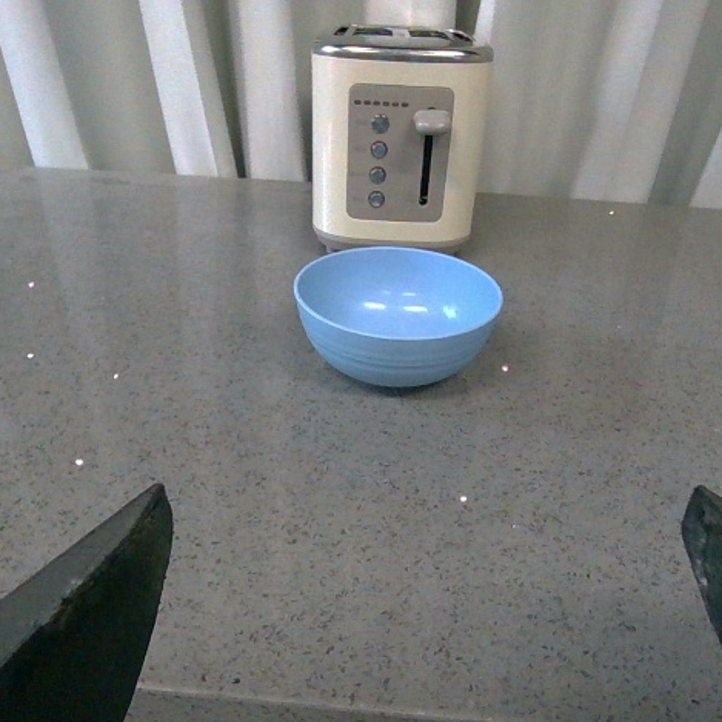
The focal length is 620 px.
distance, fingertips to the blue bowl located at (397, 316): 355 mm
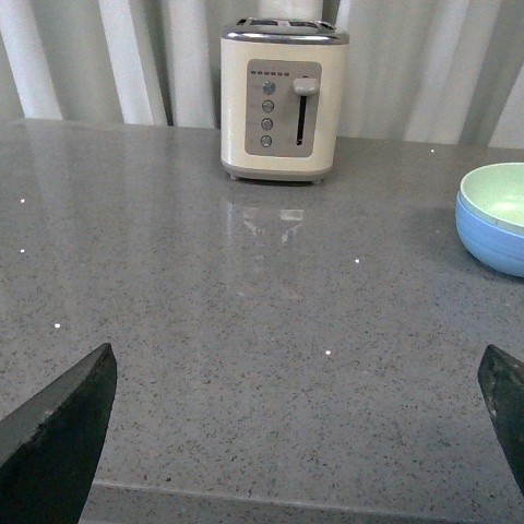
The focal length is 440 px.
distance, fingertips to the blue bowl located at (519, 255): 349 mm
